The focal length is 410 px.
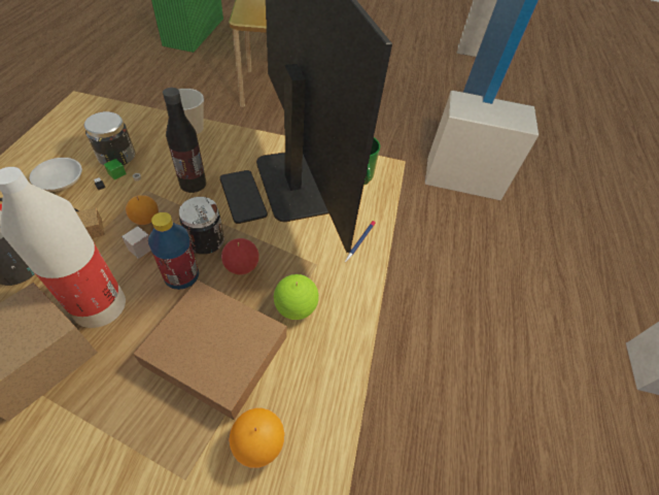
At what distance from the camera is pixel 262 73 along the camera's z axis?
2.600 m

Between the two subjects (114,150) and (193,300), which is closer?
(193,300)

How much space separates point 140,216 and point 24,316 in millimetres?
275

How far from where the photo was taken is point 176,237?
0.687 meters

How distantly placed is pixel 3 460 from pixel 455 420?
1227mm

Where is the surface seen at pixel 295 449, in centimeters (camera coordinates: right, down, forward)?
(-5.2, 30.4, 62.3)

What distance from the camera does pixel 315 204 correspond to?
36.34 inches

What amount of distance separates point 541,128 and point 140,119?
229.2 centimetres

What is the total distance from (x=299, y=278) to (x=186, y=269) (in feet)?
0.669

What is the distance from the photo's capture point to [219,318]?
0.693 metres

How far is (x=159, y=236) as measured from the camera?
675 millimetres

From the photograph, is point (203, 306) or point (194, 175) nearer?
point (203, 306)

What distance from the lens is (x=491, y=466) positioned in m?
1.307

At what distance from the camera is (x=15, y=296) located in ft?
2.085

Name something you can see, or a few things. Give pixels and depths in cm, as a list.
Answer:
- bottle [173,253]: 69.0 cm
- box [212,348]: 66.0 cm
- jar [202,224]: 75.7 cm

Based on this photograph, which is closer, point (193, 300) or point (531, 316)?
point (193, 300)

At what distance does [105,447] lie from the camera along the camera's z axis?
1.980 ft

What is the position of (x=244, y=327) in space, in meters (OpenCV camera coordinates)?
(-0.141, 0.133, 0.686)
